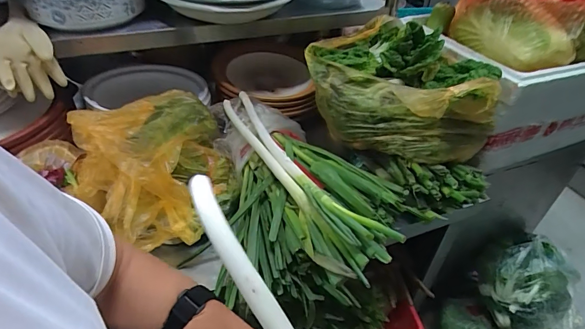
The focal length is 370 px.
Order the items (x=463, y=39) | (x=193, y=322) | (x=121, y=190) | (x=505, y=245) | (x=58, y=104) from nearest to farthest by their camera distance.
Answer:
1. (x=193, y=322)
2. (x=121, y=190)
3. (x=58, y=104)
4. (x=463, y=39)
5. (x=505, y=245)

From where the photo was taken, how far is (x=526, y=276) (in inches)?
50.40

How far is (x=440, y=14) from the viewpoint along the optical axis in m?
1.09

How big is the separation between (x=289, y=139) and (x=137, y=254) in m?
0.50

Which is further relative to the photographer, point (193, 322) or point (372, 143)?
point (372, 143)

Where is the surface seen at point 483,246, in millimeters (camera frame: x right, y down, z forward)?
(731, 316, 1408)

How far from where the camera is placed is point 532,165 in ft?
3.63

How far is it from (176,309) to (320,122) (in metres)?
0.79

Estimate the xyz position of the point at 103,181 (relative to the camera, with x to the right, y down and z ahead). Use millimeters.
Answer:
(-339, 31, 659)

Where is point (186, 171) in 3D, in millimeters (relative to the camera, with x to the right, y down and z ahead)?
(-215, 14, 745)

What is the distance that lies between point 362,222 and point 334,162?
210mm

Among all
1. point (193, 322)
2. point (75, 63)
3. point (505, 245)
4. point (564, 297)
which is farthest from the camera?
point (505, 245)

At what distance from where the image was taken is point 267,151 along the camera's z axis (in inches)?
30.09

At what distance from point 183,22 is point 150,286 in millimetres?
752

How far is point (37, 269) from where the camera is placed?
0.679 feet

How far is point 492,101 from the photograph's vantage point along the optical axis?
728 mm

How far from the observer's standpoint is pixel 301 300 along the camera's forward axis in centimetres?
64.5

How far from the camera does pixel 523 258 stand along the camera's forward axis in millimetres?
1308

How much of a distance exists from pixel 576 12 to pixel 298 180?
0.80 m

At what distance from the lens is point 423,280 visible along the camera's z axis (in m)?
1.10

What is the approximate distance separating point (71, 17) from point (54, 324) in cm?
81.0

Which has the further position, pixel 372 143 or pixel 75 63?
pixel 75 63

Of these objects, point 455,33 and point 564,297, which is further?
point 564,297
